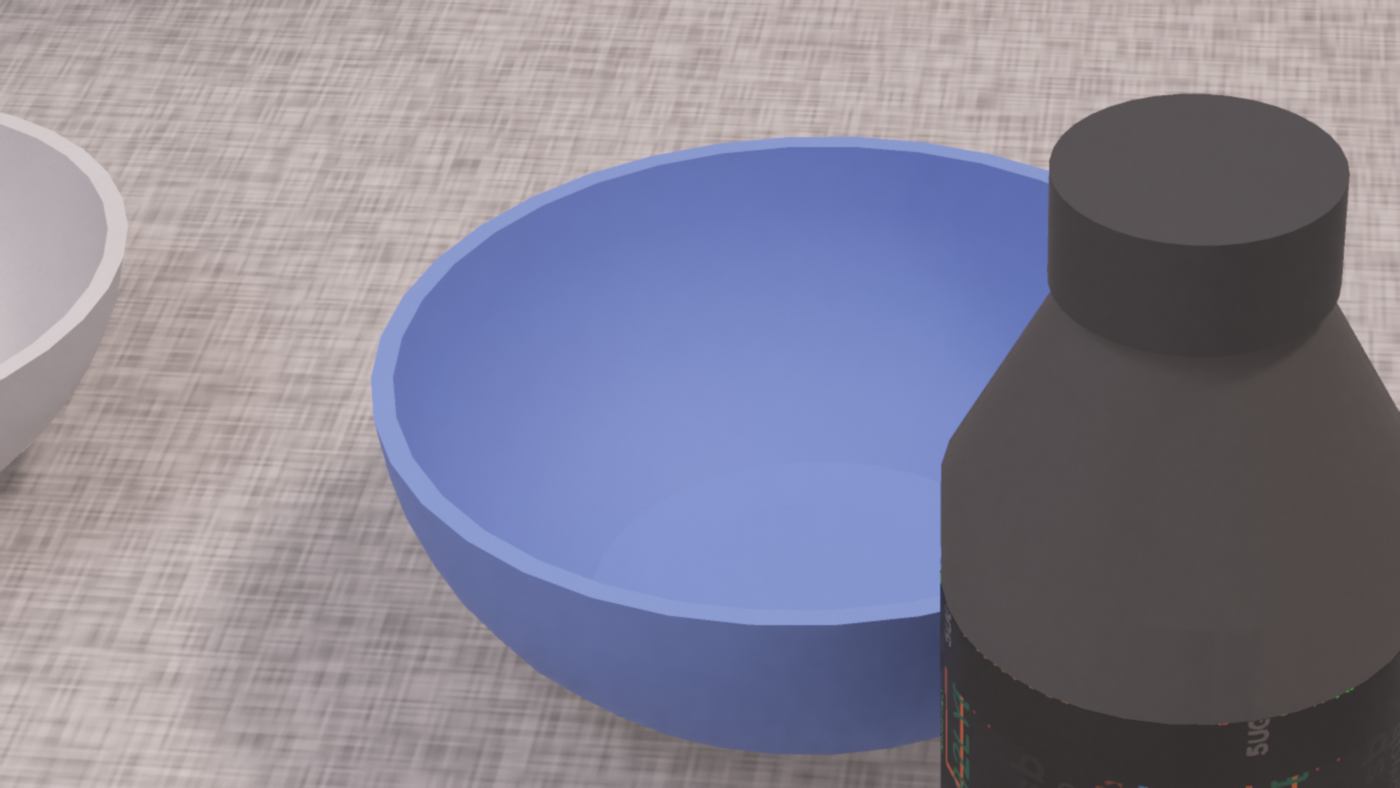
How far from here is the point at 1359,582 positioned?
36.2cm

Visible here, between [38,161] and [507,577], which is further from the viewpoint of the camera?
[38,161]

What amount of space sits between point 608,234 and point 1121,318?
0.179m

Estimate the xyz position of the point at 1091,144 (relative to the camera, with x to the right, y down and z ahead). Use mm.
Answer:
(40, -25, 363)

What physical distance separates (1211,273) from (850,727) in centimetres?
11.8

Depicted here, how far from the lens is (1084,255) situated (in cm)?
35.4

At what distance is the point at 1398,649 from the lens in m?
0.374

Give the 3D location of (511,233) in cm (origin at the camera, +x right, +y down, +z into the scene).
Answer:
(-2.7, -2.3, 51.2)

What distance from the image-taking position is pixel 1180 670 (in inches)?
14.25

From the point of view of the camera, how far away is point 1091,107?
0.622m

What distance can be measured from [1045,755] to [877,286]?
16.6cm

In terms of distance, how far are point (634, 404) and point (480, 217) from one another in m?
0.085

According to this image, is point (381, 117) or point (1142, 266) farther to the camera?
point (381, 117)

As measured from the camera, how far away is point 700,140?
0.618 meters

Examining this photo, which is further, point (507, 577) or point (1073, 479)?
point (507, 577)

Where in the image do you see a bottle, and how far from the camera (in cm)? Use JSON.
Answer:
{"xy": [1178, 480], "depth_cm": 35.7}

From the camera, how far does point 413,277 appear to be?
0.585 meters

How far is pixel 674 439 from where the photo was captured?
0.527 meters
